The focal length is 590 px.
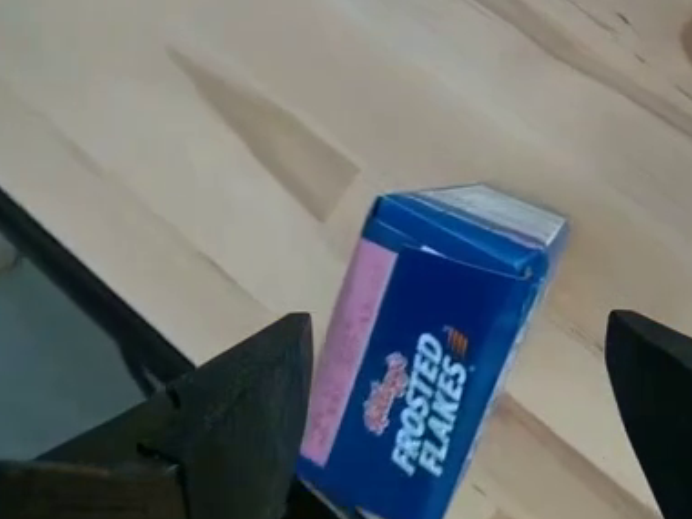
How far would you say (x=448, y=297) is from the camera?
0.402 feet

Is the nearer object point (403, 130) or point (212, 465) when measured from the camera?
point (212, 465)

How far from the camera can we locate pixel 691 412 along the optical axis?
0.07 metres

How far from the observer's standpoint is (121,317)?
1.065 ft

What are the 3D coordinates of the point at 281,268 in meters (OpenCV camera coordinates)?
(-0.029, 0.004, 0.282)

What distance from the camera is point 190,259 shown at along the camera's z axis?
302mm

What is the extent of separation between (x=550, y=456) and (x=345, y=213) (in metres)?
0.14

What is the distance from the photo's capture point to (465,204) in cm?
15.4

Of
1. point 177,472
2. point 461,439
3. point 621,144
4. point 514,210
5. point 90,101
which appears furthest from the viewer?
point 90,101

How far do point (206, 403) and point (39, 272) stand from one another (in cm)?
31.2

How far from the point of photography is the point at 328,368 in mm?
137

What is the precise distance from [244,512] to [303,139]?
0.21 m

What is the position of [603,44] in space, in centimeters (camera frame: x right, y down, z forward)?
(9.8, -8.2, 21.1)

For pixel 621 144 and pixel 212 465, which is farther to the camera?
pixel 621 144

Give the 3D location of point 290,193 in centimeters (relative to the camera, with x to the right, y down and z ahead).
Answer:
(-2.4, -3.0, 27.4)

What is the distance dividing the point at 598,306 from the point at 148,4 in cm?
24.9

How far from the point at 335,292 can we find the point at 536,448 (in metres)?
0.11

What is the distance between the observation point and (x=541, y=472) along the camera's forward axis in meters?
0.25

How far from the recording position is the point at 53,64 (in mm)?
317

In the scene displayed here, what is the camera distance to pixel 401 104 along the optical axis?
24.7cm

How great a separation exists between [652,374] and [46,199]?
0.33 m

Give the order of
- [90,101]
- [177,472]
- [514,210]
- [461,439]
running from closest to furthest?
[177,472]
[461,439]
[514,210]
[90,101]
